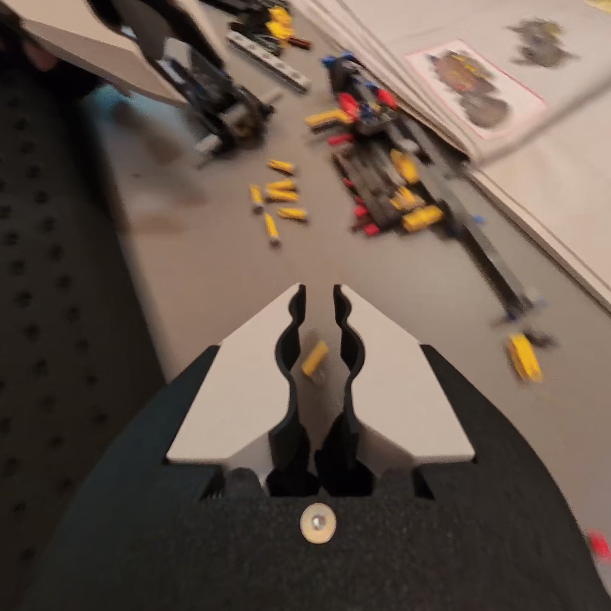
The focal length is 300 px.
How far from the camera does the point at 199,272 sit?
0.656ft

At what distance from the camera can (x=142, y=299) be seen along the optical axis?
0.647 ft

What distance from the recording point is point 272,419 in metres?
0.071

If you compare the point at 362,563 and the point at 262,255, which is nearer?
the point at 362,563

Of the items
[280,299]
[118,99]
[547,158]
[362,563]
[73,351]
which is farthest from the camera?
[118,99]

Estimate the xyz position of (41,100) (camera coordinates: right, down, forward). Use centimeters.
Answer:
(-18.7, -14.5, 23.1)

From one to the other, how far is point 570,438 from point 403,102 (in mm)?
247

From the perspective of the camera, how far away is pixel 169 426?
71mm

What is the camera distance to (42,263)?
0.187 m

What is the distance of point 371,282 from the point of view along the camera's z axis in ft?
0.615

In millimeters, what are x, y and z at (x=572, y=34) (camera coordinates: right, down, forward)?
(194, -195, 211)

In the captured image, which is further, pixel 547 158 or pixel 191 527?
pixel 547 158

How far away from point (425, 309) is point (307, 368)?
0.080m

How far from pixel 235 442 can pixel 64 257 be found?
18.4cm

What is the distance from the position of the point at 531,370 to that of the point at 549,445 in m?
0.040

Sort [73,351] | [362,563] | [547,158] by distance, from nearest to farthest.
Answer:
[362,563], [73,351], [547,158]

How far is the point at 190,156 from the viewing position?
23.1 cm

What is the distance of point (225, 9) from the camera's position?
0.276 m

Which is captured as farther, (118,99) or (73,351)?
(118,99)

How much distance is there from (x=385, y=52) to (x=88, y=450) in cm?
32.9

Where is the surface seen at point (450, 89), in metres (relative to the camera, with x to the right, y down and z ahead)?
(0.107, -0.157, 0.218)

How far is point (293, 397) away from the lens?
77 mm

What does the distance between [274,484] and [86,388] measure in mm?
110
